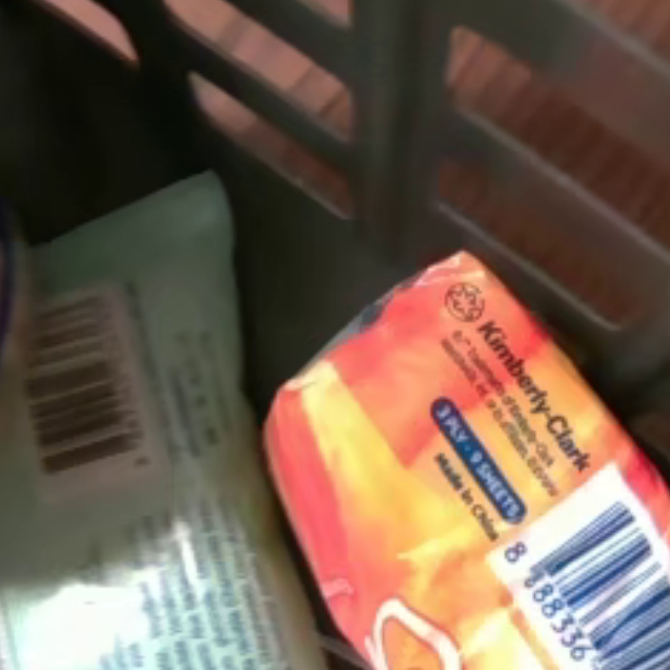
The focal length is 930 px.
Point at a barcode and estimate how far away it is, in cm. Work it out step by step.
Pixel: (81, 389)
Endpoints: (26, 391), (131, 375)
Size in the image = sqrt((131 - 26)**2 + (391 - 375)**2) = 106 px
Physical size ~ 1.4 cm
Distance from the camera = focal length * physical size / size in the image = 930 * 1.4 / 106 = 12.3 cm
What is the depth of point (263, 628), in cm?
11.9
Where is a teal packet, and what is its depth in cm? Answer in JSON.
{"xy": [86, 611], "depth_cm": 11.8}
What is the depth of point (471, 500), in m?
0.091
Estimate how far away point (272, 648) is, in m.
0.118
